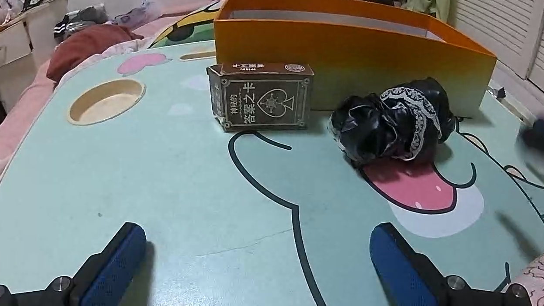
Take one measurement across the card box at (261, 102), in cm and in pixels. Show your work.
Real size ≈ 4.3 cm
Opposite edges: (260, 63), (262, 129)
Apparent size = √((262 − 260)² + (129 − 63)²) = 66 px
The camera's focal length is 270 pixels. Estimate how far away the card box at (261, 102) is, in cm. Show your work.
Distance = focal length × real size ÷ apparent size = 270 × 4.3 ÷ 66 = 17.6 cm
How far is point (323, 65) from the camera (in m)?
0.171
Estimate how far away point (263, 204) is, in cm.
13.8
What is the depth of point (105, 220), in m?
0.126
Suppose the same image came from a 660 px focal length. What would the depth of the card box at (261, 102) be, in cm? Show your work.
Distance = focal length × real size ÷ apparent size = 660 × 4.3 ÷ 66 = 43.0 cm
